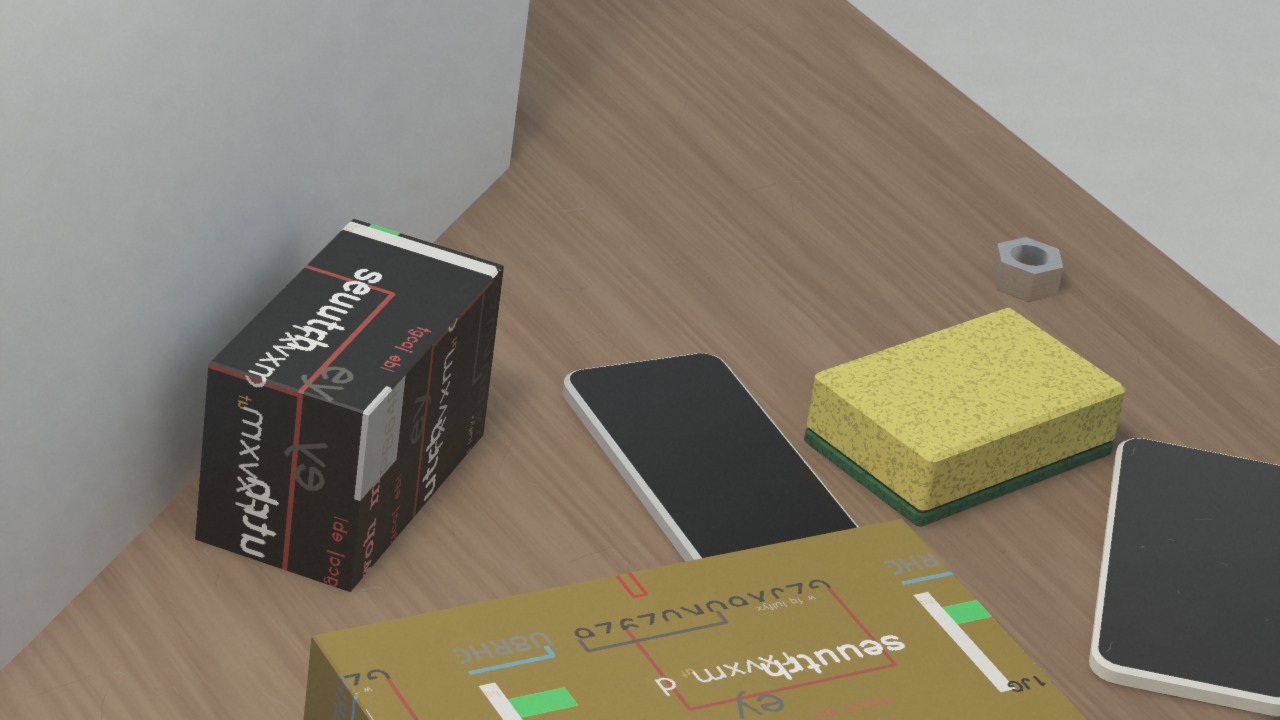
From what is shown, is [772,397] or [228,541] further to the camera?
[772,397]

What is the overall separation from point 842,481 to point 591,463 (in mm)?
95

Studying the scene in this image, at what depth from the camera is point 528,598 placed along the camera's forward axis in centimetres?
123.5

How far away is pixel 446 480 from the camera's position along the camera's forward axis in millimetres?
1402

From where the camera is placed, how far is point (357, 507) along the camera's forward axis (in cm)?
131.6

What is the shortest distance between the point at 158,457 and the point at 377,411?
0.091 meters

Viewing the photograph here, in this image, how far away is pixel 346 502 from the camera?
1317 mm

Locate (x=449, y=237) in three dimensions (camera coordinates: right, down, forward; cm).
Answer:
(-7.7, -5.0, 155.0)

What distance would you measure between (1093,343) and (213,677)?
0.430 m

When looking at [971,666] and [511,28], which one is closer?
[971,666]

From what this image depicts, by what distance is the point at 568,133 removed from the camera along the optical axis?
5.368ft

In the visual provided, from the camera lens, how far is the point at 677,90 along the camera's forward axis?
1682mm

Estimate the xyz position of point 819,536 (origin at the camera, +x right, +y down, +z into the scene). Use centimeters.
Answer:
(6.0, 5.9, 128.5)

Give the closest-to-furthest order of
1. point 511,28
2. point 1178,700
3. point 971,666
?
1. point 971,666
2. point 1178,700
3. point 511,28

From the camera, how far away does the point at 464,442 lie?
140.9cm

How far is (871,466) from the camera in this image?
4.673 ft

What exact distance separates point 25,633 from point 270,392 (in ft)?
0.380
